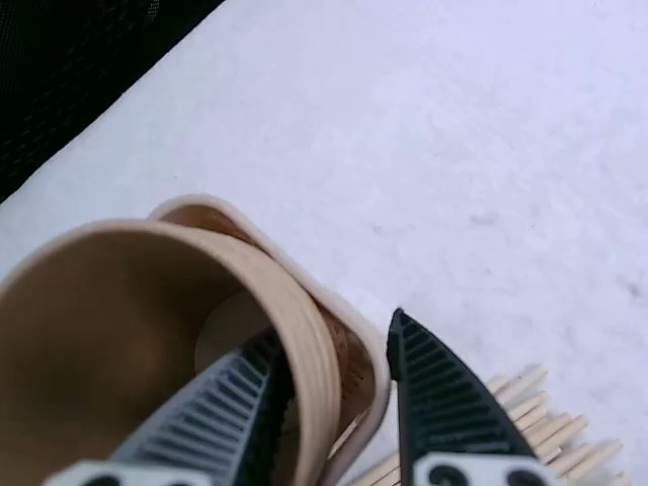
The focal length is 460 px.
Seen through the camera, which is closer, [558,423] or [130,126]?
[558,423]

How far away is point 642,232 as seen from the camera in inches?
8.78

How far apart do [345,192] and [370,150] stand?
28 millimetres

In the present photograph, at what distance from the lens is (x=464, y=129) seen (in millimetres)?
249

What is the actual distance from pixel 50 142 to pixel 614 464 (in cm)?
36.4

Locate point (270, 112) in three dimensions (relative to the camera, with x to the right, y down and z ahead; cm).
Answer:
(-3.0, -7.7, 27.0)

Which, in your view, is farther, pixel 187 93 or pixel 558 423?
pixel 187 93

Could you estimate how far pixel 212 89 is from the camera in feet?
0.92

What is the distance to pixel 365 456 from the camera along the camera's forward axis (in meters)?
0.23

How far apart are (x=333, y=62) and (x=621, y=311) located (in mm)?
201

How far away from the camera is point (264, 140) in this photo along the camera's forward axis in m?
0.27

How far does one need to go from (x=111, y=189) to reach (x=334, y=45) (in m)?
0.16

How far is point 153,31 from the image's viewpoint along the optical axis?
0.980 ft

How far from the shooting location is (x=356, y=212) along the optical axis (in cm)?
25.0

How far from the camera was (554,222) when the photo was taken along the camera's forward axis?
0.23m

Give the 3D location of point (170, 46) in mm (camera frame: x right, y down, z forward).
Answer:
(-97, -126, 294)

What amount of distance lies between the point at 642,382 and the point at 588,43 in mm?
176

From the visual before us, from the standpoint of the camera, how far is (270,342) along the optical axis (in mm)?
115

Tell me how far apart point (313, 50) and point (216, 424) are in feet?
0.78

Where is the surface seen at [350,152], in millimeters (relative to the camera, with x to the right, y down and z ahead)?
(16, -51, 257)
